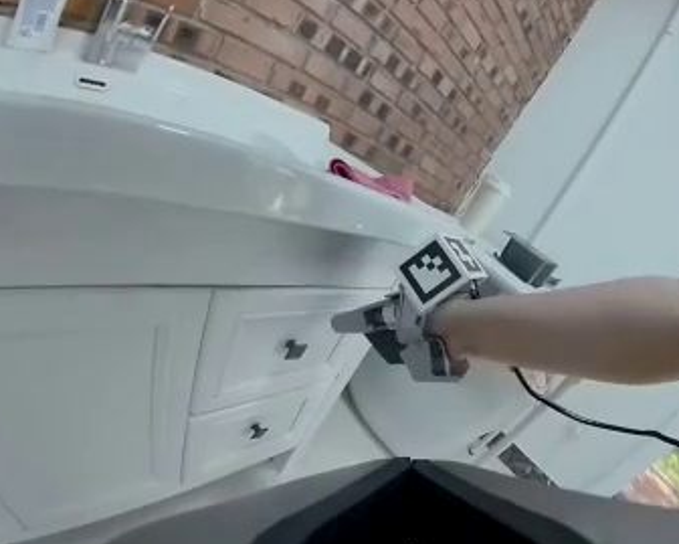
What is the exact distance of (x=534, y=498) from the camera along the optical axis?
0.058 meters

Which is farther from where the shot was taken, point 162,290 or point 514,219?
point 514,219

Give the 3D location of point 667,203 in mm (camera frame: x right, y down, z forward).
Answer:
(1321, -335, 809)

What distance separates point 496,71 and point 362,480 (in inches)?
57.28

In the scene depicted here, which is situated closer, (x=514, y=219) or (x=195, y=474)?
(x=195, y=474)

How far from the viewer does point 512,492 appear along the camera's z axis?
6.3 cm

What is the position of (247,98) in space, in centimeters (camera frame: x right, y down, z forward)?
(-22.2, -40.1, 67.4)

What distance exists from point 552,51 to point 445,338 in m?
1.692

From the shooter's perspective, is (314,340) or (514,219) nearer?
(314,340)

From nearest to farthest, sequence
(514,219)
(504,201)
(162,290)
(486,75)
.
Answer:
(162,290) < (504,201) < (486,75) < (514,219)

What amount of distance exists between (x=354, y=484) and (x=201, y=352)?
1.088 feet

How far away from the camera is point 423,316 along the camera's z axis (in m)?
0.297

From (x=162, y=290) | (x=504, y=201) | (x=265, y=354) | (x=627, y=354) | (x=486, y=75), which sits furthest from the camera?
(x=486, y=75)

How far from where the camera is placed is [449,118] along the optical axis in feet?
3.578

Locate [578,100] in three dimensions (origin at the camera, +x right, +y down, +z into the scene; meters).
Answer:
(1.092, -0.873, 1.092)

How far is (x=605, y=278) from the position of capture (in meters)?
0.980

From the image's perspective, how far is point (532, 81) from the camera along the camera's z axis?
1185 millimetres

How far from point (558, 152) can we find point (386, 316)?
1.403 meters

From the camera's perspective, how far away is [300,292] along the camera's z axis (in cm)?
40.6

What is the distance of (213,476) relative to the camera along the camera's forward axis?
53.4 centimetres

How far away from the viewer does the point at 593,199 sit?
1.039 meters

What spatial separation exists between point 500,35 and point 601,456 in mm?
1790

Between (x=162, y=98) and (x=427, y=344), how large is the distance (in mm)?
645
